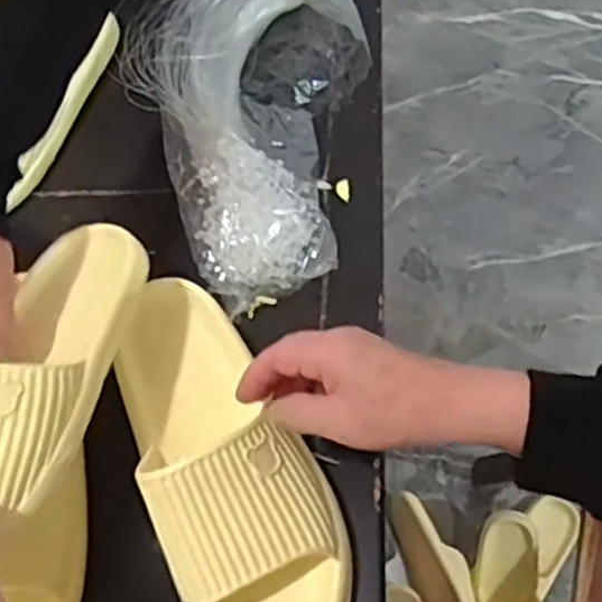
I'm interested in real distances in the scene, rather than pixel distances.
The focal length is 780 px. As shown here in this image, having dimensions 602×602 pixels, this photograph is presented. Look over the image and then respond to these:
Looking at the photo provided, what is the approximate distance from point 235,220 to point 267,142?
0.243 ft

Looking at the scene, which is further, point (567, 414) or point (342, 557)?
point (342, 557)

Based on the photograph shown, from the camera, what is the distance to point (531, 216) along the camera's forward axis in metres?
1.657

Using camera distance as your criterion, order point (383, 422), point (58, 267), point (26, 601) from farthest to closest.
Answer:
point (58, 267) > point (26, 601) > point (383, 422)

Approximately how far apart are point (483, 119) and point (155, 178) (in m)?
1.287

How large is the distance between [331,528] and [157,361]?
16.3 centimetres

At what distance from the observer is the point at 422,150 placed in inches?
68.59

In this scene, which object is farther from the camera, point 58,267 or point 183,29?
point 183,29

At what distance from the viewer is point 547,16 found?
1.889 m

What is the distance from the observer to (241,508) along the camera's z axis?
456 mm

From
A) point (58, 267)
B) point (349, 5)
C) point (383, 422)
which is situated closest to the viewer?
point (383, 422)

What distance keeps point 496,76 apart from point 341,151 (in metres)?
1.303

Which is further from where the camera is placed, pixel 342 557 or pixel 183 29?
pixel 183 29

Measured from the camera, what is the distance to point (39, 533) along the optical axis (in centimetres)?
48.1

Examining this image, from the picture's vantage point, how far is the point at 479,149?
174.1 centimetres

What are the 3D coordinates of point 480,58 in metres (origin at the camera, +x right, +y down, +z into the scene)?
(0.416, -0.563, 1.815)

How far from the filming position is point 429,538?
1291mm

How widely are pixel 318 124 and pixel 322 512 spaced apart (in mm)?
312

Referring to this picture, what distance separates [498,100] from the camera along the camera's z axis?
5.790ft

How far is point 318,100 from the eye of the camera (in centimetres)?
64.4

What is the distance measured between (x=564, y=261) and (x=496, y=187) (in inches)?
9.03

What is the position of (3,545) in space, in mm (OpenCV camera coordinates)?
(-176, 145, 464)

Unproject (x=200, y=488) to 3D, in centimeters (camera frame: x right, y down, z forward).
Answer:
(-5.8, 10.7, 44.8)
